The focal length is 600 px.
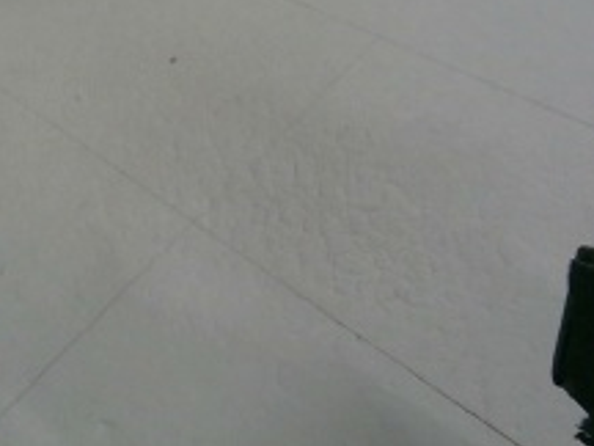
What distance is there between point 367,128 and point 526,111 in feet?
0.15

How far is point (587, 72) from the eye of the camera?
19.6 cm

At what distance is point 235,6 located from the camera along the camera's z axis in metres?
0.22

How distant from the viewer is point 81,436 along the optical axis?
134 millimetres

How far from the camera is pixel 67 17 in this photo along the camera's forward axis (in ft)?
0.71

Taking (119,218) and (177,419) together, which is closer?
(177,419)

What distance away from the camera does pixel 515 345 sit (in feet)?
0.49

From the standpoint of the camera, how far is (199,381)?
0.467ft

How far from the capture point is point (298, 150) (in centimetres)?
18.1

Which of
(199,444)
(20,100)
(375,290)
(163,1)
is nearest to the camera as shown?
(199,444)

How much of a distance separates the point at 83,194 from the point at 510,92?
13.2cm

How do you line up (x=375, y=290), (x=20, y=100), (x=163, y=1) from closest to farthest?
1. (x=375, y=290)
2. (x=20, y=100)
3. (x=163, y=1)

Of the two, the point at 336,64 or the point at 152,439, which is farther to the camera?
the point at 336,64

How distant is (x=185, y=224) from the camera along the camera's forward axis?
0.17m

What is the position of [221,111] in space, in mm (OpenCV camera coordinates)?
(-24, -35, 189)

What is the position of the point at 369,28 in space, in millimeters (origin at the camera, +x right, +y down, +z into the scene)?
(24, -66, 209)

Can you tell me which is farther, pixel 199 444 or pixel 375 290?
pixel 375 290

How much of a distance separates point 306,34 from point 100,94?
0.07 m

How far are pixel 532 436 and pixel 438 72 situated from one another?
0.364ft

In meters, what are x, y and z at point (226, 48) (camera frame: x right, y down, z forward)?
(-0.025, -0.060, 0.205)

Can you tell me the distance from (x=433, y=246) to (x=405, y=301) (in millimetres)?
18

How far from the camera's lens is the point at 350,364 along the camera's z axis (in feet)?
0.48

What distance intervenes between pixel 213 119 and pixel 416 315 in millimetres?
86
